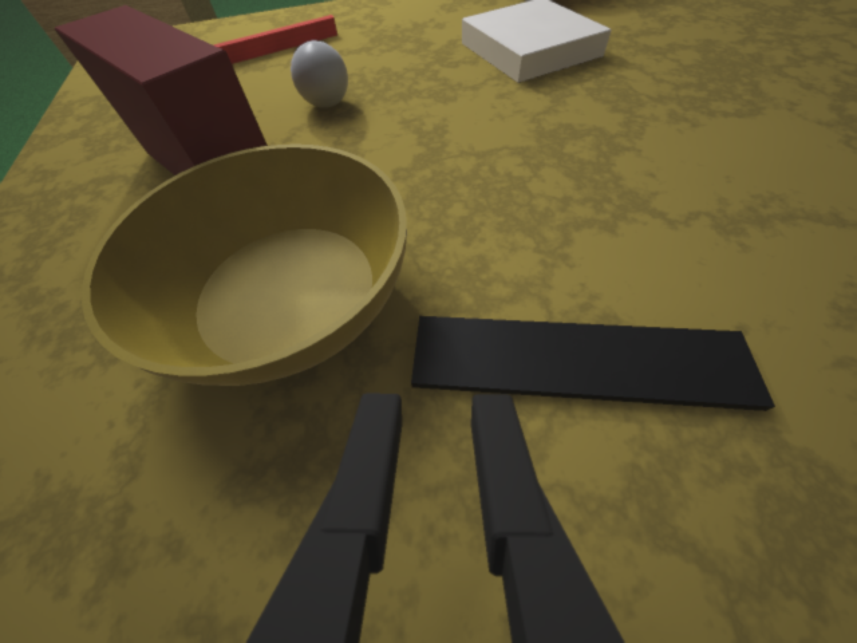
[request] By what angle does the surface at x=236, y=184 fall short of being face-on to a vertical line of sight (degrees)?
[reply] 71
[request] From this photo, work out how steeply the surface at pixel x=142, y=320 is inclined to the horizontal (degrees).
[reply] 64
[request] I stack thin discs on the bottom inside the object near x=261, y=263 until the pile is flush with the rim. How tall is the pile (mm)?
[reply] 38
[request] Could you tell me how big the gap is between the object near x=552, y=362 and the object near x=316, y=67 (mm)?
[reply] 210
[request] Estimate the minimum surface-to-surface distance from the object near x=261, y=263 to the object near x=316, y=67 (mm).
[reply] 116
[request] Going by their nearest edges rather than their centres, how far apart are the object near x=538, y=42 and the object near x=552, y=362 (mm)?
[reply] 242
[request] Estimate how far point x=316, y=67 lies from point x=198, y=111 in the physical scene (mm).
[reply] 116
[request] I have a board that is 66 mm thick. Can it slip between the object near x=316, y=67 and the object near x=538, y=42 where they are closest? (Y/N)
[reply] Y
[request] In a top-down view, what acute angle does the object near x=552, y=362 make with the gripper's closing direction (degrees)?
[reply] 4
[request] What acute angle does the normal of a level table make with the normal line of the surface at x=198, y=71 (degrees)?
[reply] 89
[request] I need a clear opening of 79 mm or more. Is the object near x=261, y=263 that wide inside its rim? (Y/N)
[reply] Y
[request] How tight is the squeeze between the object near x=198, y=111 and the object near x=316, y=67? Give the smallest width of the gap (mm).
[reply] 66
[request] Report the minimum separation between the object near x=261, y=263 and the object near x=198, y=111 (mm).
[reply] 17
